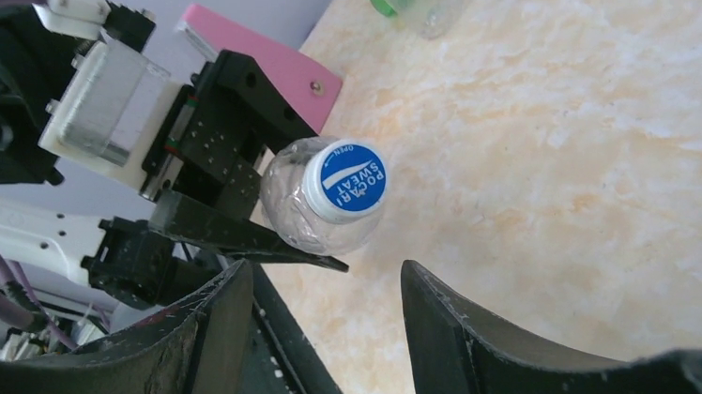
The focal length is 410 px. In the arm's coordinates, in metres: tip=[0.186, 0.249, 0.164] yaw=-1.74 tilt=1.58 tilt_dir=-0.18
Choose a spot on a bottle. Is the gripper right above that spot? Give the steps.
Bottle: at (325, 176)
Spot straight below the gripper: (510, 373)
Error right in the image ≈ 0.017 m, ignoring height (the point only appears left of the landing spot because of the viewpoint)
Error up in the image ≈ 0.021 m
Image right, in the arm's axes = (cos(yaw), sin(yaw)) = (cos(-1.74), sin(-1.74)) = (-0.168, -0.986)
Image up, in the arm's axes = (-sin(yaw), cos(yaw)) = (0.986, -0.168)
Move = error right * image right + error up * image up = 0.017 * (-0.168, -0.986) + 0.021 * (0.986, -0.168) = (0.018, -0.020) m
Target = tip + move = (0.186, 0.249) + (0.018, -0.020) = (0.204, 0.229) m
Length of the move = sqrt(0.018^2 + (-0.020)^2) = 0.027 m
Lined up (within 0.02 m)? 0.027 >= 0.02, so no
